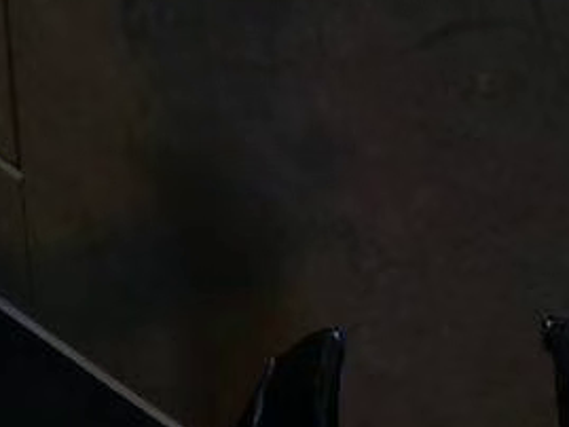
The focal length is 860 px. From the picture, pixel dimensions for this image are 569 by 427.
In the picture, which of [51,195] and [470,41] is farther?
[51,195]

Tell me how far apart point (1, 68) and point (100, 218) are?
0.242ft

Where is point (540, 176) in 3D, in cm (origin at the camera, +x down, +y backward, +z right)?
(-1.1, -24.9, 7.6)

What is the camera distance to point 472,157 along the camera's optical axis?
25.9 cm

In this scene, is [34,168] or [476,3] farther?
[34,168]

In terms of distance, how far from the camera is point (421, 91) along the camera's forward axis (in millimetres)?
257

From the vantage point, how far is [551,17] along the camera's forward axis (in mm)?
223

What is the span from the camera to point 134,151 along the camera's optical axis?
34.8 cm

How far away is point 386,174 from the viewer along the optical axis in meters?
0.282

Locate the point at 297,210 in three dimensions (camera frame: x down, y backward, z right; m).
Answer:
(-0.001, -0.314, 0.005)

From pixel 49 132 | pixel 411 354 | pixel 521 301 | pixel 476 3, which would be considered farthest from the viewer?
pixel 49 132

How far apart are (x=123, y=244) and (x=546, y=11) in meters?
0.227

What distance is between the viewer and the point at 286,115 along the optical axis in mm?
293

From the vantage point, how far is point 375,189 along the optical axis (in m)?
0.288

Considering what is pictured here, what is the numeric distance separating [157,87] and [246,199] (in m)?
0.052

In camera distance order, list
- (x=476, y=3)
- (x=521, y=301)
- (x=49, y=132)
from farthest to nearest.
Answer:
(x=49, y=132) > (x=521, y=301) > (x=476, y=3)

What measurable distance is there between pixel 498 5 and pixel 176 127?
0.459 ft

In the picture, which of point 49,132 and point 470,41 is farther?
point 49,132

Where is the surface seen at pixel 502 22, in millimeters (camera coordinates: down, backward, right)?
(-53, -231, 60)

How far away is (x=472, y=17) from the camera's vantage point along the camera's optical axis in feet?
0.773

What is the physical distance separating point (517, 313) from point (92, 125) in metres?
0.183

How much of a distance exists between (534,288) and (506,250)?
1.6 centimetres

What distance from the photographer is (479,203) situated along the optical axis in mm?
266
